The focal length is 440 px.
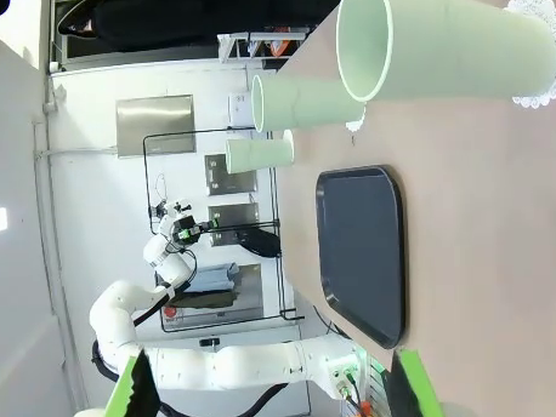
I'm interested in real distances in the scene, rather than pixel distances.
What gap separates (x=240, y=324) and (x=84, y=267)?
68.48 inches

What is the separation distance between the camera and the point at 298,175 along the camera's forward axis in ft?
3.44

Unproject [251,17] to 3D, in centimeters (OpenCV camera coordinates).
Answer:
(-14.0, -108.2, 233.4)

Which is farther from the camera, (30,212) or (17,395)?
(30,212)

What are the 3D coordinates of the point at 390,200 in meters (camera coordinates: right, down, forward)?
(0.152, -0.012, 0.585)

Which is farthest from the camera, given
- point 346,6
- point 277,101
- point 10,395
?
point 10,395

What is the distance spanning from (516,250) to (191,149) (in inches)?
165.33

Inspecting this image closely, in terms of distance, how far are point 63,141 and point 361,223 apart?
424.0 centimetres

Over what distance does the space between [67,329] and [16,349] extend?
1231 mm

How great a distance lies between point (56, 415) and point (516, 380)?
4.24 metres

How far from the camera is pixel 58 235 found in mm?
4157

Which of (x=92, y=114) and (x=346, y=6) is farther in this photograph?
(x=92, y=114)

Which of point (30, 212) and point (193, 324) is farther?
point (193, 324)

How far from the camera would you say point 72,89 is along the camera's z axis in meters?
4.16

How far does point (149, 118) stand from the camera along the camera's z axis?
4.29 m

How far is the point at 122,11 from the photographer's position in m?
2.16

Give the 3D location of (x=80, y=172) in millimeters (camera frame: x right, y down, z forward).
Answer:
(-2004, -390, 4187)

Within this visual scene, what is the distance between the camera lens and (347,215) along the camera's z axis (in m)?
0.75

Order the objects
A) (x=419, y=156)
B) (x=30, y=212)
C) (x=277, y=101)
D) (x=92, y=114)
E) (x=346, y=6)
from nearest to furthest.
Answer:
(x=346, y=6)
(x=419, y=156)
(x=277, y=101)
(x=30, y=212)
(x=92, y=114)

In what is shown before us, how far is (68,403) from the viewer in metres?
3.86

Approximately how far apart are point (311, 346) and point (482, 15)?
0.98m

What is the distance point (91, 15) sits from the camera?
2.25 meters

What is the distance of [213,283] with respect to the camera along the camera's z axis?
13.685ft
